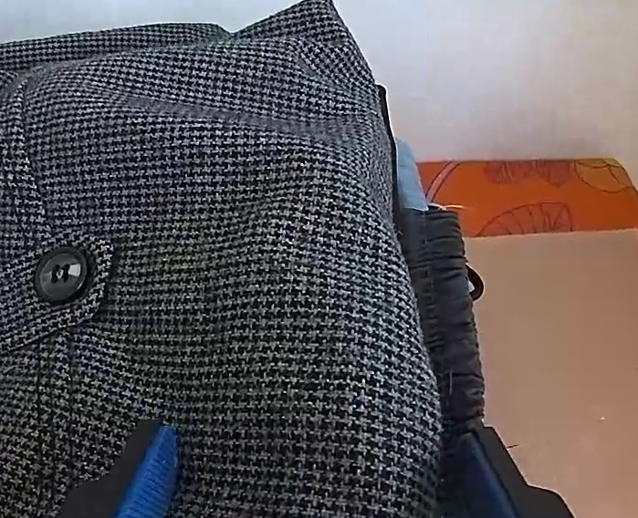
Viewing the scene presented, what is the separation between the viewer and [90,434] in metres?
0.120

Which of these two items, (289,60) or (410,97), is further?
(410,97)

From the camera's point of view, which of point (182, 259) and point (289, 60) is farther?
point (289, 60)

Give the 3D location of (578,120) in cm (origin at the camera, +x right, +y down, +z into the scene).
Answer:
(19.2, -10.5, 38.2)

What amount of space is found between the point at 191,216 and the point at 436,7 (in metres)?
0.267

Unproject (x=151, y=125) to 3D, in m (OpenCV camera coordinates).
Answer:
(-0.050, -0.041, 0.162)

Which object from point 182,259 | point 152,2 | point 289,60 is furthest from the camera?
point 152,2

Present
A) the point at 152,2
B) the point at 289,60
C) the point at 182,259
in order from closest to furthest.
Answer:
1. the point at 182,259
2. the point at 289,60
3. the point at 152,2

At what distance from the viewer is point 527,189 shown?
1.168 ft

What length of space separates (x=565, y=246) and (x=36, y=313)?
0.921 feet

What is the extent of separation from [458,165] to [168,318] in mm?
290

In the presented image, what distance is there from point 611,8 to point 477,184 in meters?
0.160

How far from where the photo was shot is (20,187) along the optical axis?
0.162 meters

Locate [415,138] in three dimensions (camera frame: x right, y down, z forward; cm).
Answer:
(6.8, -8.6, 39.1)

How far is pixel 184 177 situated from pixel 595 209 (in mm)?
286

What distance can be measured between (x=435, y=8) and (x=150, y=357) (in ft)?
0.993

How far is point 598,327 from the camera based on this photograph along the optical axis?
0.878 feet

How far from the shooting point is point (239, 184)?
0.492 ft

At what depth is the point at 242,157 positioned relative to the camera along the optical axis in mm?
154

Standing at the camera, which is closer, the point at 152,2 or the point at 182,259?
the point at 182,259

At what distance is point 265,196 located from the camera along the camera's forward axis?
144 mm

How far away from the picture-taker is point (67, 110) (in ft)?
0.551

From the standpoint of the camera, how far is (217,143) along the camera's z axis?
157 millimetres
